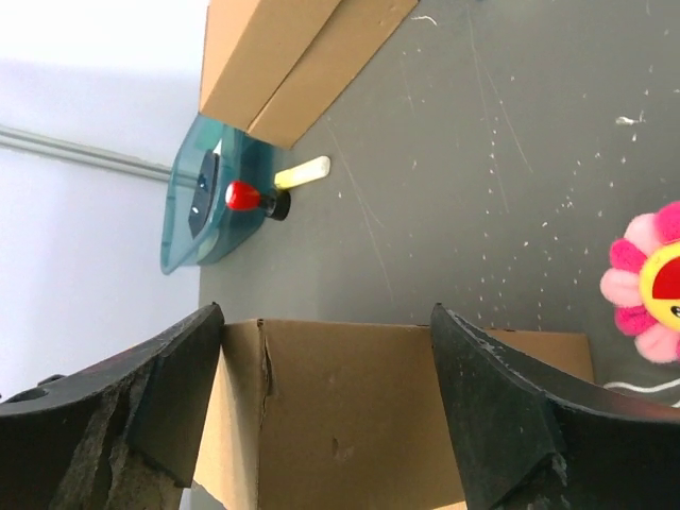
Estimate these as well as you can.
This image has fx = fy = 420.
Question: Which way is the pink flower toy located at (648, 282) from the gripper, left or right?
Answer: right

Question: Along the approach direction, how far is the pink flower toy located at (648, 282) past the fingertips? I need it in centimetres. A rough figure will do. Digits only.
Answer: 3

